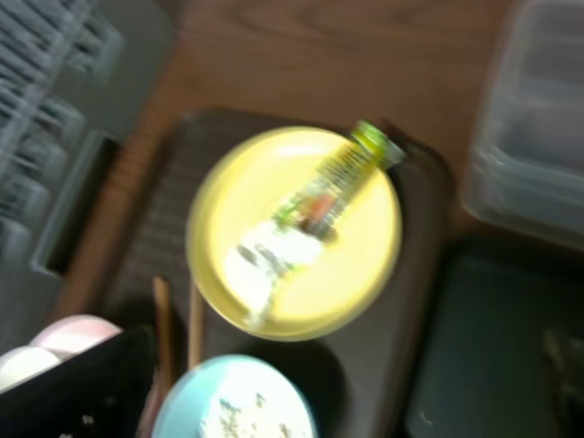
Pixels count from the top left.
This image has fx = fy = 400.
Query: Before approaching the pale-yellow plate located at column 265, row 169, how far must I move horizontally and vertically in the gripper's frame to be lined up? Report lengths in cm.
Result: 7.5 to the left, then 4.4 down
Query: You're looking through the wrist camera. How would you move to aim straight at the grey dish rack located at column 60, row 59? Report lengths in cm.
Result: 26.3 to the left, then 5.4 up
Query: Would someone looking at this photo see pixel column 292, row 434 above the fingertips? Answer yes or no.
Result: no
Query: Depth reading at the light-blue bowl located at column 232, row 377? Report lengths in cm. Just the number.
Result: 31.9
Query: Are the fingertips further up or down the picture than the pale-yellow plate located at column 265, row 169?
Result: down
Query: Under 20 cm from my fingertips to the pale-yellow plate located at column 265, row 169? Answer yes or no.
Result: no
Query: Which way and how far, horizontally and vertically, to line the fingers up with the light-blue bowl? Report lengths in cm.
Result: 8.9 to the left, then 18.0 down
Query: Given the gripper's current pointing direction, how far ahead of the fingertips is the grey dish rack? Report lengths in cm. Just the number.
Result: 31.7
